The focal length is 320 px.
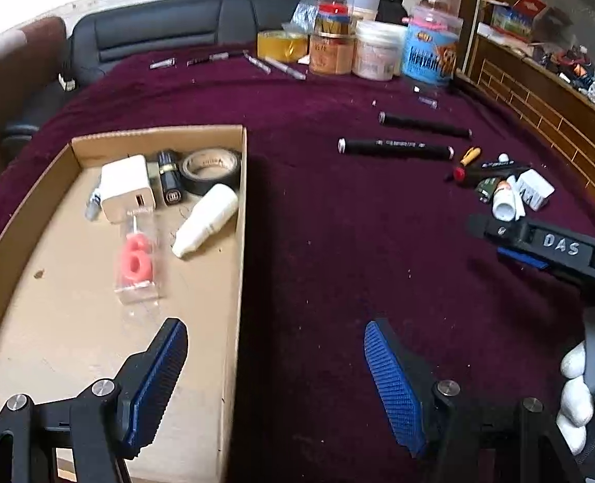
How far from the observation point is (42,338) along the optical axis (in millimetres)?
165

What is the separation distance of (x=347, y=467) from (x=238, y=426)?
6.6 cm

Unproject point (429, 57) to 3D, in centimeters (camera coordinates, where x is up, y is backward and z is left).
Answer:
(32.3, -46.1, -24.0)

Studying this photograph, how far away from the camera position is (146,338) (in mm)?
181

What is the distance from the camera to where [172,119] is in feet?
1.243

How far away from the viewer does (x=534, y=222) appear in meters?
0.142

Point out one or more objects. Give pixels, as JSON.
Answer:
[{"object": "shallow cardboard tray", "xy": [233, 307]}]

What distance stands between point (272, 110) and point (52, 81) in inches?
60.63

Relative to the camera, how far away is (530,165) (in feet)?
1.295

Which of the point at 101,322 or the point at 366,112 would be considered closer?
the point at 101,322

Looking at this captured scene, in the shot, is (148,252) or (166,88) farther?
(166,88)

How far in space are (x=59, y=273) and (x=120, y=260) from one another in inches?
2.40

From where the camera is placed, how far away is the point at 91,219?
9.64 inches

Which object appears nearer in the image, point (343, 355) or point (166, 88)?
point (343, 355)

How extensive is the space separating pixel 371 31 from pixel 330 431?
1.943ft

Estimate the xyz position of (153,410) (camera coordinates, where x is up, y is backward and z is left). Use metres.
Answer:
(-0.047, -0.073, 0.039)

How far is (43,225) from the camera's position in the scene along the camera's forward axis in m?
0.233

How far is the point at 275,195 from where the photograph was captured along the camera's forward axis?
0.939 ft
